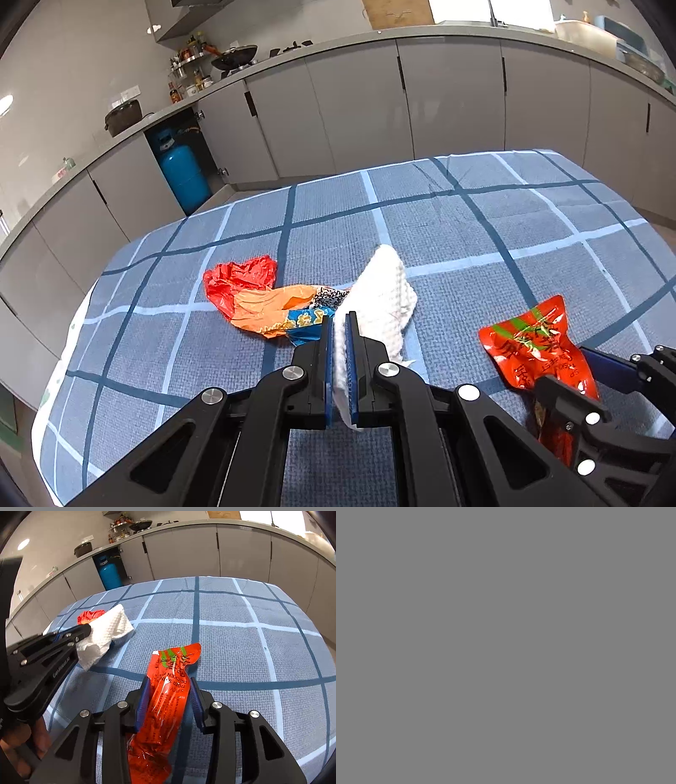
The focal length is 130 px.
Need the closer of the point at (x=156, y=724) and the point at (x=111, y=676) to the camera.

The point at (x=156, y=724), I think.

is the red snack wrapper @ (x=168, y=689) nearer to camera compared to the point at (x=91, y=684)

yes

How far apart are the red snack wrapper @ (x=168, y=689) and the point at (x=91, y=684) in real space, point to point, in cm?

12.2 cm

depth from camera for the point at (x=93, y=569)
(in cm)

Approximately 112.3 cm.

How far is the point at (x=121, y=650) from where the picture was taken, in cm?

Around 19.0 cm.

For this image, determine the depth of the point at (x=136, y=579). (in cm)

157.8 cm, roughly.

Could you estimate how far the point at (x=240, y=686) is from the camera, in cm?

The camera is 12.4 cm from the point at (x=240, y=686).

